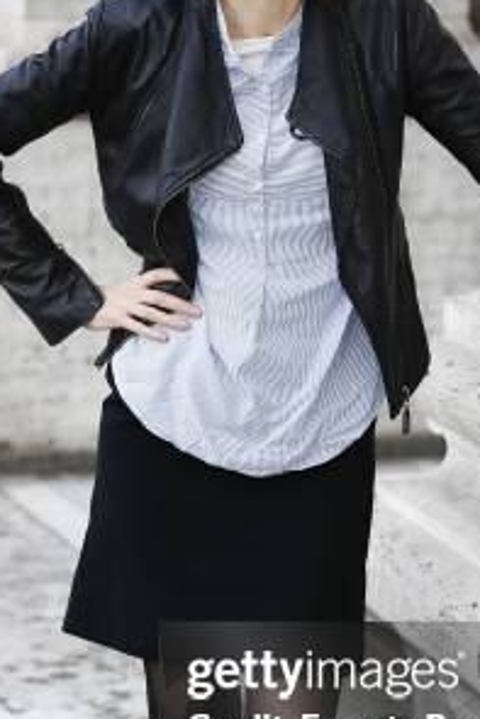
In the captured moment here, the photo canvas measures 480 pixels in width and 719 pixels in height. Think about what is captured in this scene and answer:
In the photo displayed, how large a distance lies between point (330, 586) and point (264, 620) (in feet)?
0.33

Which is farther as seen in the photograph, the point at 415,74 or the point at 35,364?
the point at 35,364

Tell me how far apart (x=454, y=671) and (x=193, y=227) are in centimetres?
88

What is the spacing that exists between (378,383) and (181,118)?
0.45 metres

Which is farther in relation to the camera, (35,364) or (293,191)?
(35,364)

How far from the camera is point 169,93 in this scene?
5.73 metres

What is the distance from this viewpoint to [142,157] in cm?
577

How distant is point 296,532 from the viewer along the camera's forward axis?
5.84 metres

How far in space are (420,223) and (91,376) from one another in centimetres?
99

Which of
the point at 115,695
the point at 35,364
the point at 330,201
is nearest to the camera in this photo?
the point at 330,201

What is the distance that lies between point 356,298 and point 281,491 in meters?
0.27

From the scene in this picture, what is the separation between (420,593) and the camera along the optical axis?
6507mm

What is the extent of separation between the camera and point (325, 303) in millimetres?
5808

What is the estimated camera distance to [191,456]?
583cm

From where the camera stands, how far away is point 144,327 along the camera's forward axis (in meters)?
5.82

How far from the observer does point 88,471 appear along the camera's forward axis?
42.3 ft

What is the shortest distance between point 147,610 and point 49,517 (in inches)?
245

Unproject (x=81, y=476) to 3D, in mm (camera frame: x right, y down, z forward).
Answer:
(-428, 316, 12870)

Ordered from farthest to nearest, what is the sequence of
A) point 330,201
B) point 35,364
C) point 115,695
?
point 35,364, point 115,695, point 330,201

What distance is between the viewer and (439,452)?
43.5 feet

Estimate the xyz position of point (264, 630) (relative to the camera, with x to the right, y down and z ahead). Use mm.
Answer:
(30, 334, 5873)

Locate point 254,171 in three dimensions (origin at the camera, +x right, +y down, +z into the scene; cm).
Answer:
(2, -23, 572)
